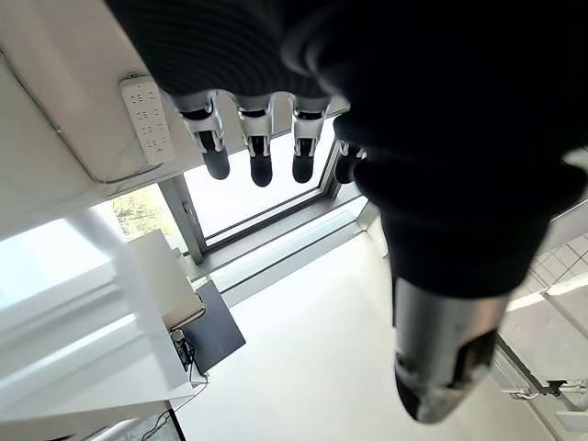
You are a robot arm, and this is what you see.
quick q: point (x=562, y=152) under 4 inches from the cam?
Yes
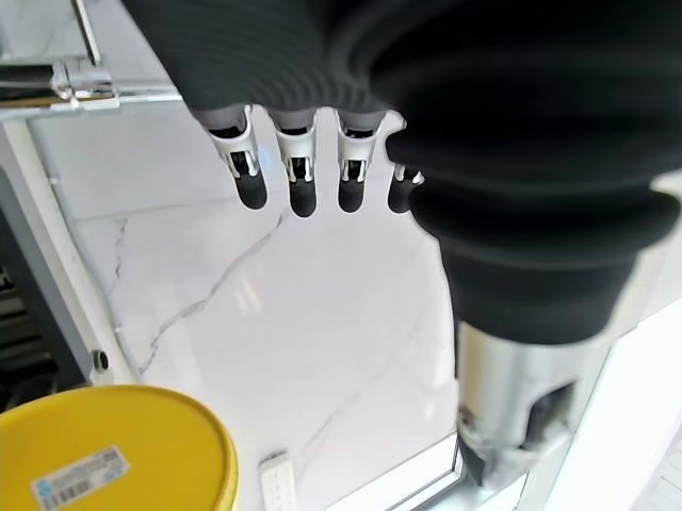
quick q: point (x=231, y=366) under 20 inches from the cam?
No
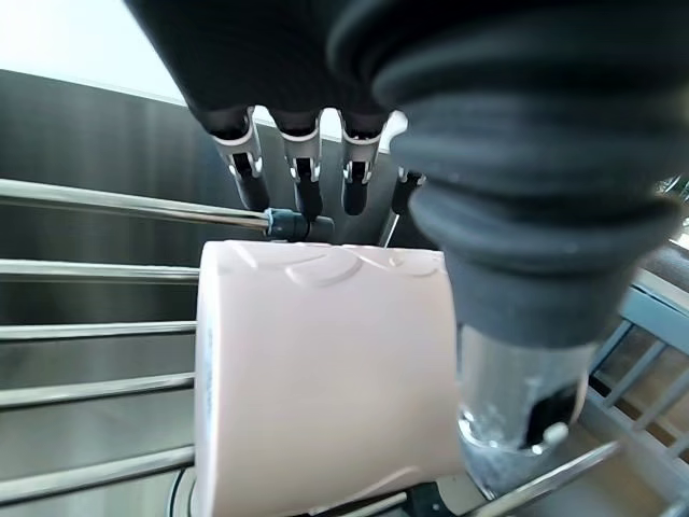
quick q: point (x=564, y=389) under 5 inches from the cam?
Yes
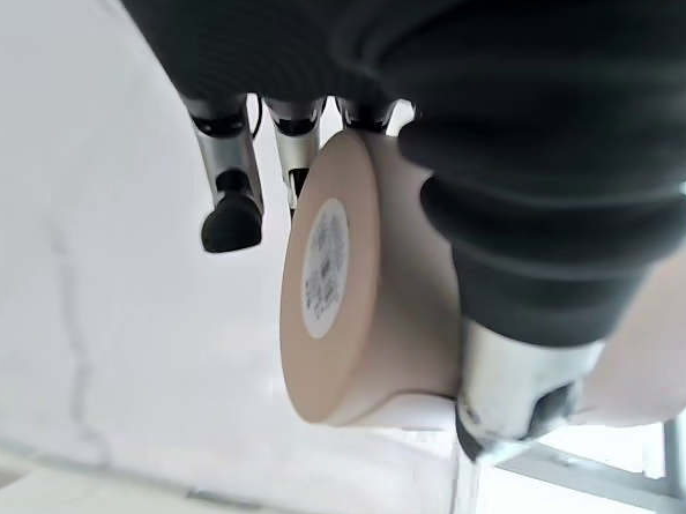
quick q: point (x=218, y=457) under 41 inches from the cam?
Yes
